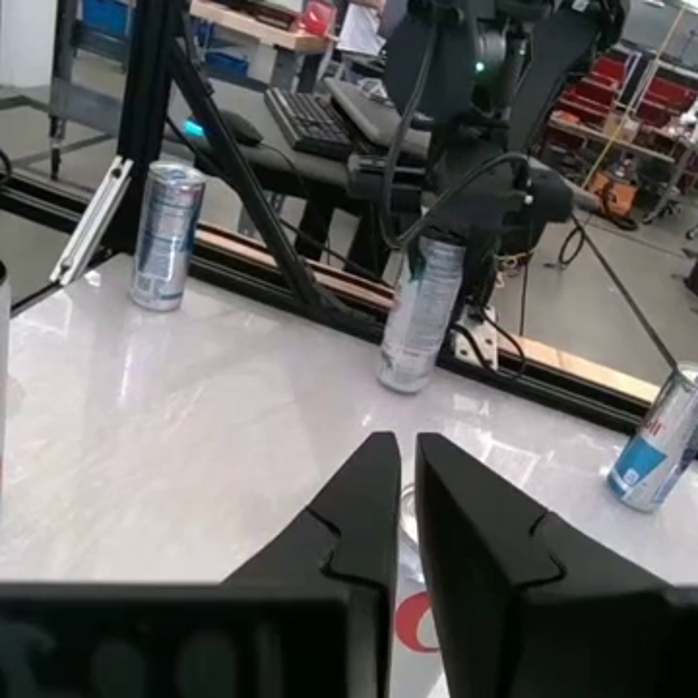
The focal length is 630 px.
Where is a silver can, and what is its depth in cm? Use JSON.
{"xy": [175, 181], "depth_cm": 57.1}
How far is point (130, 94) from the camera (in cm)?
63.0
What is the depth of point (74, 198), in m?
0.744
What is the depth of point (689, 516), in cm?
60.2
